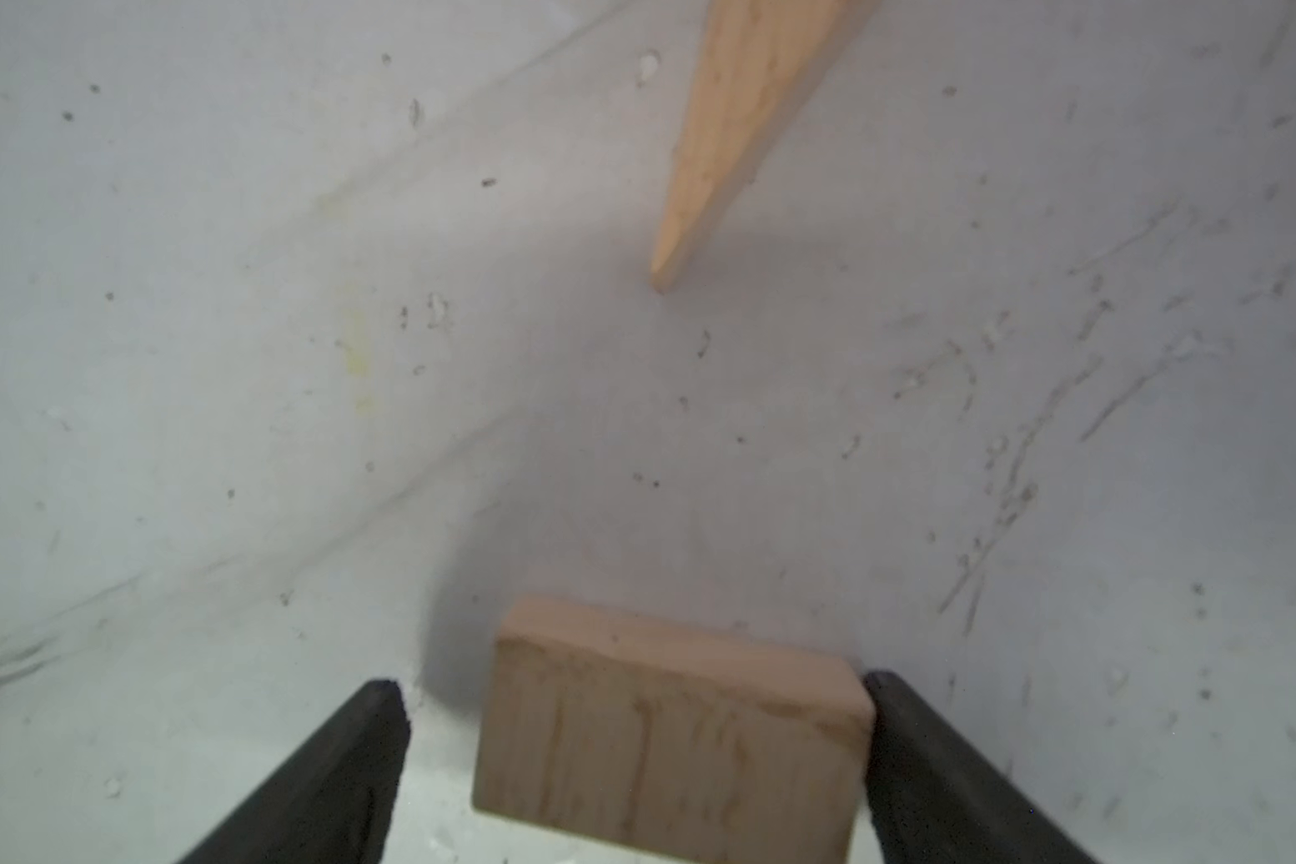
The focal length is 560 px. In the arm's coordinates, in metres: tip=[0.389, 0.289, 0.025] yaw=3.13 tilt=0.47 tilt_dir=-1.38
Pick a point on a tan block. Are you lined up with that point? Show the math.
Tan block: pixel (666, 755)
Where the gripper would land: (629, 710)
Error right in the picture ≈ 0.006 m
Error up in the picture ≈ -0.005 m
Picture right, in the arm's axes = (cos(yaw), sin(yaw)) = (cos(3.13), sin(3.13)) = (-1.000, 0.012)
Picture up, in the arm's axes = (-sin(yaw), cos(yaw)) = (-0.012, -1.000)
Move = error right × picture right + error up × picture up = 0.006 × (-1.000, 0.012) + (-0.005) × (-0.012, -1.000) = (-0.006, 0.005) m
Goal = tip + move = (0.389, 0.289) + (-0.006, 0.005) = (0.383, 0.294) m
Length of the move = √((-0.006)² + 0.005²) = 0.008 m
Lined up (within 0.02 m)? 0.008 < 0.02, so yes
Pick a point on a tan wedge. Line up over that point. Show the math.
Tan wedge: pixel (768, 56)
Where the gripper would land: (629, 710)
Error right in the picture ≈ 0.022 m
Error up in the picture ≈ 0.100 m
Picture right, in the arm's axes = (cos(yaw), sin(yaw)) = (cos(3.13), sin(3.13)) = (-1.000, 0.012)
Picture up, in the arm's axes = (-sin(yaw), cos(yaw)) = (-0.012, -1.000)
Move = error right × picture right + error up × picture up = 0.022 × (-1.000, 0.012) + 0.100 × (-0.012, -1.000) = (-0.023, -0.100) m
Goal = tip + move = (0.389, 0.289) + (-0.023, -0.100) = (0.366, 0.189) m
Length of the move = √((-0.023)² + (-0.100)²) = 0.103 m
Lined up already (within 0.02 m)? 0.103 ≥ 0.02, so no
